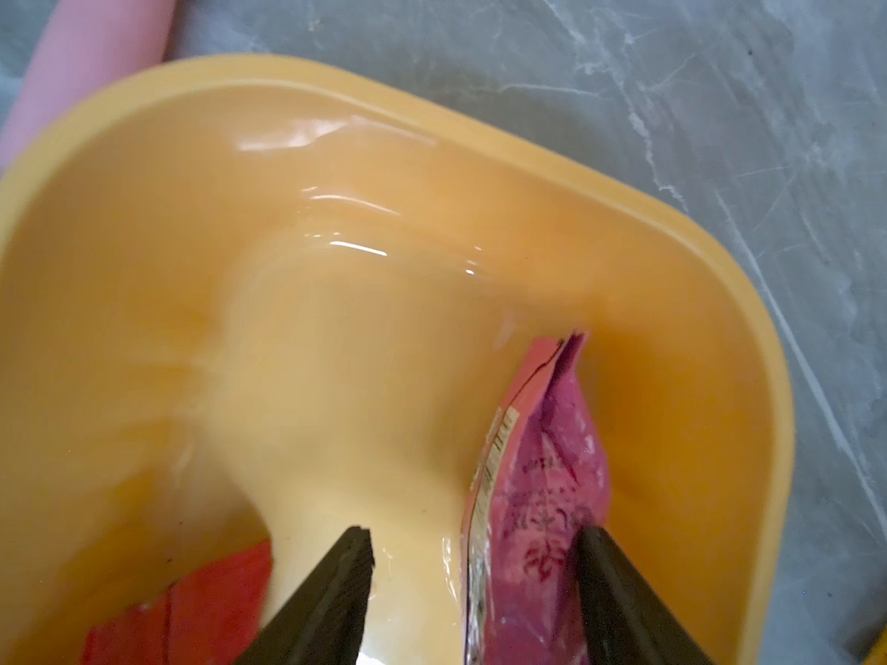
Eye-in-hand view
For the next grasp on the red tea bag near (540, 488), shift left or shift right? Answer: right
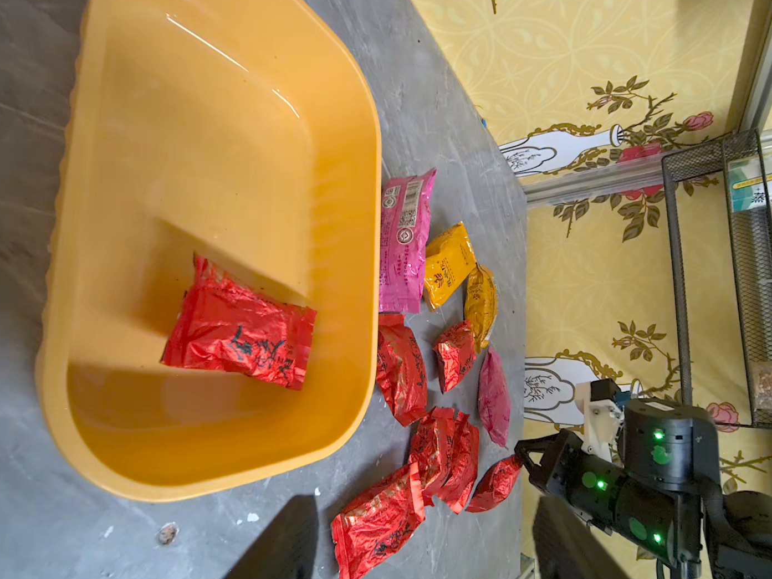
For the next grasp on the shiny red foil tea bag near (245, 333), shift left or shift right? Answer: left
